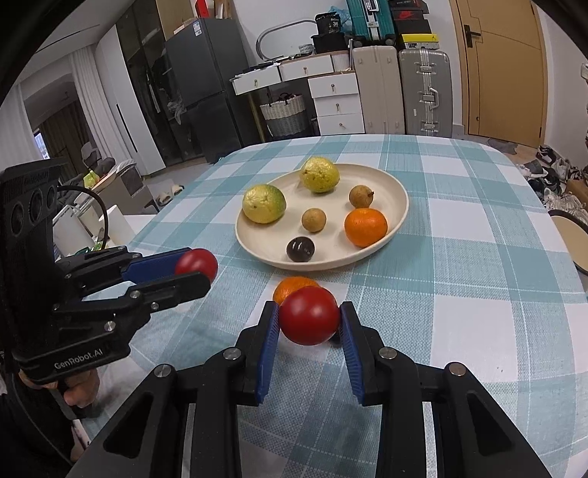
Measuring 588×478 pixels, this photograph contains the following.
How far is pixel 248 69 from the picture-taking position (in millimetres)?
1630

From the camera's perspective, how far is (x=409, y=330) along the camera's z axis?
0.160 m

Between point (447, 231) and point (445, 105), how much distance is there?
173.8 cm

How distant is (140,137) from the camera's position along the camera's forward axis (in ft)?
8.616

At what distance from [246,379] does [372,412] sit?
113mm

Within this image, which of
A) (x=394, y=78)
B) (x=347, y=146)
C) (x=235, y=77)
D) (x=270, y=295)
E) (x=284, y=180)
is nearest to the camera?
(x=270, y=295)

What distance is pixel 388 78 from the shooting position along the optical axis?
131.6 cm

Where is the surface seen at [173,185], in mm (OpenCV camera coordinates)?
(-1365, -622, 2365)

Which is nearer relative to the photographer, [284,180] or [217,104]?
[284,180]

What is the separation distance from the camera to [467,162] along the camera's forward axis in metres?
0.330

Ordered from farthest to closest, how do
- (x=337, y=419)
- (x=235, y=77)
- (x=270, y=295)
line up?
(x=235, y=77) → (x=270, y=295) → (x=337, y=419)

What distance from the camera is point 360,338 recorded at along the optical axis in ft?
0.275

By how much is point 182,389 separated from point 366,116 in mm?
1918

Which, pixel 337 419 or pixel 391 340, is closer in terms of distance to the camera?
pixel 337 419

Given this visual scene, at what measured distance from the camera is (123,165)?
1.437 m

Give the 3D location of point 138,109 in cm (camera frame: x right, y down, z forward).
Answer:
(-213.3, -178.1, 230.1)

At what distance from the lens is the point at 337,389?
0.462 ft

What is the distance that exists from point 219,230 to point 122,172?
1.681 m

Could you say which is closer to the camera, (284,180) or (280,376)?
(280,376)

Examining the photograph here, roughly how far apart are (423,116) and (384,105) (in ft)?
1.014

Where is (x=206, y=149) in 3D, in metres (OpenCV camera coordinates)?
(-0.993, -1.013, 2.368)

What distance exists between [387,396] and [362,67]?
1.869 meters

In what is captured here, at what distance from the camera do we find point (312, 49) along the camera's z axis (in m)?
1.484
